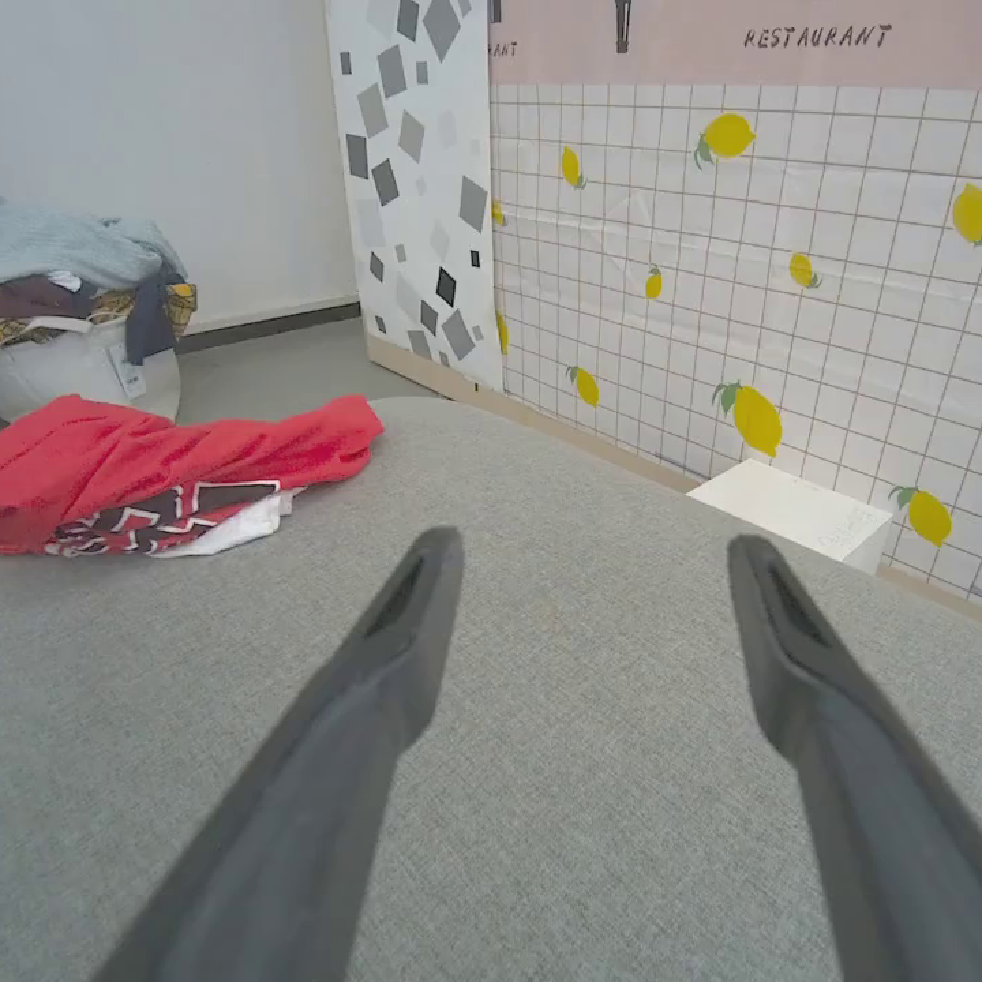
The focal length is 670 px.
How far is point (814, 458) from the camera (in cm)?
93.9
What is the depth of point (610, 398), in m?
1.183
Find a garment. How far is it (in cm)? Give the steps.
Pixel: (135, 471)
Edges: (142, 410), (143, 551)
Span in pixels = √((143 − 142)² + (551 − 410)²) = 141 px
Physical span ≈ 7.8 cm
Distance from the camera = focal length × physical span / span in pixels = 670 × 7.8 / 141 = 37.1 cm
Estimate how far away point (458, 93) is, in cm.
117.1
